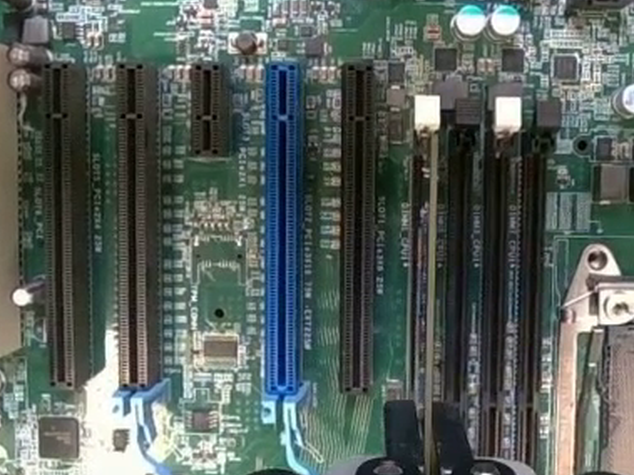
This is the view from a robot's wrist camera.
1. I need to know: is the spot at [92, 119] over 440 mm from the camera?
No.
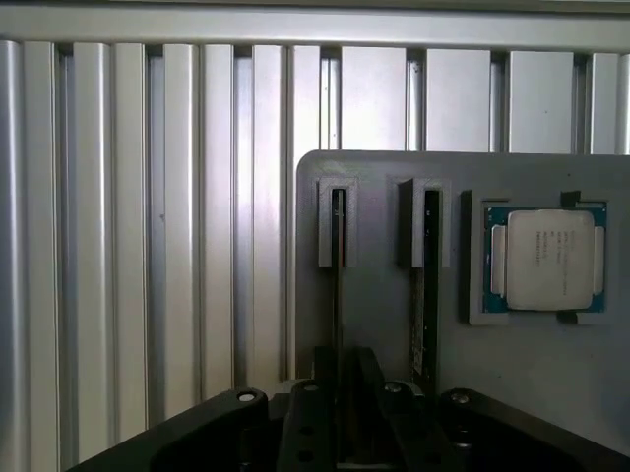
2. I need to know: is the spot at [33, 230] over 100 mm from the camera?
Yes.
